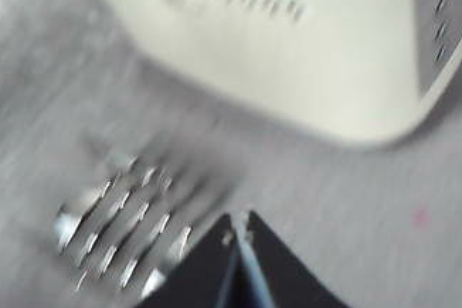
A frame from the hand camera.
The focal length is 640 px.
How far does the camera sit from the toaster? 30.5 cm.
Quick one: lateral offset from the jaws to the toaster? Right by 4.0 cm.
